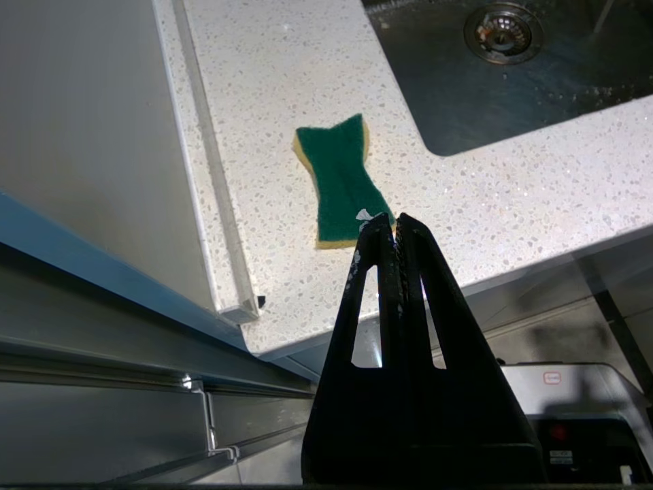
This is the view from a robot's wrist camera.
<question>How distant is the green sponge seen at <341, 180> from pixel <635, 165>?</question>
<answer>approx 0.220 metres</answer>
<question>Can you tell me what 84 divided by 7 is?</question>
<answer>84 divided by 7 is 12.</answer>
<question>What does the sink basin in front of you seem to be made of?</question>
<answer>Metal, likely stainless steel</answer>
<question>checking depth order, the green sponge seen at <341, 180> or pixel <158, 397> nearer the camera?</question>
<answer>Pixel <158, 397> is nearer.</answer>
<question>Depth check: is pixel <210, 292> in front of pixel <407, 152> from the camera's point of view? Write 1 for yes and 0 for no.</question>
<answer>1</answer>
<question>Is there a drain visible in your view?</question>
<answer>Yes, there is a round drain near the top of the view.</answer>
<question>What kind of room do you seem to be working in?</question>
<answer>A kitchen</answer>
